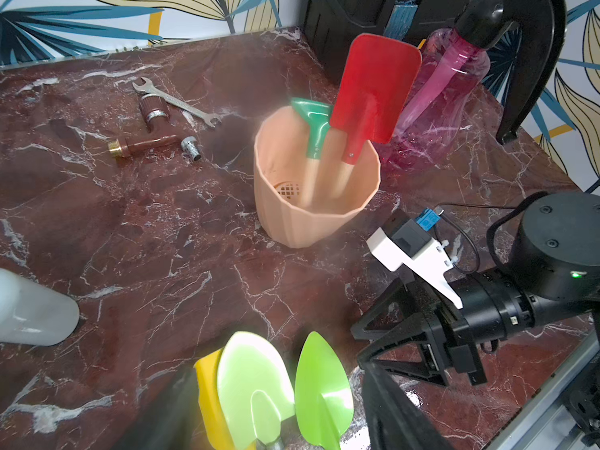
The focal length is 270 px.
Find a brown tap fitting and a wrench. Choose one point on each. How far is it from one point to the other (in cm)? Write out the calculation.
Brown tap fitting: pixel (165, 135), depth ≈ 38.2 cm
Wrench: pixel (211, 118), depth ≈ 42.9 cm
Gap in the image plane ≈ 6.6 cm
Depth gap = 42.9 − 38.2 = 4.7 cm
Straight-line distance = √(gap in the image plane² + depth gap²) = √(6.6² + 4.7²) = 8.1 cm
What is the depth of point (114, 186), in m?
0.36
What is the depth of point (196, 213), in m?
0.36
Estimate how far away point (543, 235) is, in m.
0.20
